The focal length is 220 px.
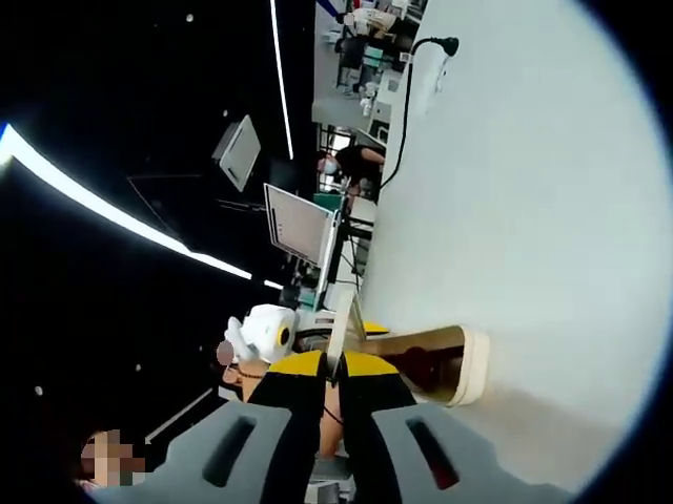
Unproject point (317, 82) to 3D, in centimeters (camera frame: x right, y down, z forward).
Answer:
(-41.9, -435.0, 445.7)

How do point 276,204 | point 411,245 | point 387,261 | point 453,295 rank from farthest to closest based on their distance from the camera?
point 276,204 > point 387,261 > point 411,245 > point 453,295

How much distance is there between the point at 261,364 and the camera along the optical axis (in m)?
0.312

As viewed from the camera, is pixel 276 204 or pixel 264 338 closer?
pixel 264 338

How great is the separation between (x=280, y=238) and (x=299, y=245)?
98mm

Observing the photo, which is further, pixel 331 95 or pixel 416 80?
pixel 331 95

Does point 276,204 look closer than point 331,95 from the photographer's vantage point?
Yes

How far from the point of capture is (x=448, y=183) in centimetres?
21.9

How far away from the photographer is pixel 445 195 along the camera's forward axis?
224mm

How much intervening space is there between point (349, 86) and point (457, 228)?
582.8cm

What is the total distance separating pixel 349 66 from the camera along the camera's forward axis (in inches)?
108.96

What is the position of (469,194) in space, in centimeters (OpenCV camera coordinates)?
(12.5, -5.2, 17.1)

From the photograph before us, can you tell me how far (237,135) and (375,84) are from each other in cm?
267.4

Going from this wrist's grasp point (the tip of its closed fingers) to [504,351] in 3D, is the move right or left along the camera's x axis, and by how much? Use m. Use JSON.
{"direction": "right", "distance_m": 0.087}

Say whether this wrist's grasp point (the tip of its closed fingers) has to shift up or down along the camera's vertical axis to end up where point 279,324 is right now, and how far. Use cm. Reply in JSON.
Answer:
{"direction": "down", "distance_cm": 3.3}

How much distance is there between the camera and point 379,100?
268.8cm

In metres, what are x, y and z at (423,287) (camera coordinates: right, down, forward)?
(0.101, 0.040, 0.234)

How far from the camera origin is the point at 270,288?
5.419 meters

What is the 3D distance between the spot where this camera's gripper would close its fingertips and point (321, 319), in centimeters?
18.3

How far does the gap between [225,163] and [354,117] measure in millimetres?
3990

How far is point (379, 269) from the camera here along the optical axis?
47.3 centimetres

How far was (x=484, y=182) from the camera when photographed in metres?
0.149

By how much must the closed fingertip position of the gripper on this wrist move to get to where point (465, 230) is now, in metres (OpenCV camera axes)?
(0.105, -0.074, 0.043)

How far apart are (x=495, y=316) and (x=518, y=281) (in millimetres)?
27

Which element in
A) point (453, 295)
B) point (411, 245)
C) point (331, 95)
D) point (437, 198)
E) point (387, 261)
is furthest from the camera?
point (331, 95)

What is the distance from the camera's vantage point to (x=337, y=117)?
5.230 meters

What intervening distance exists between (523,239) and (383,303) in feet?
0.969
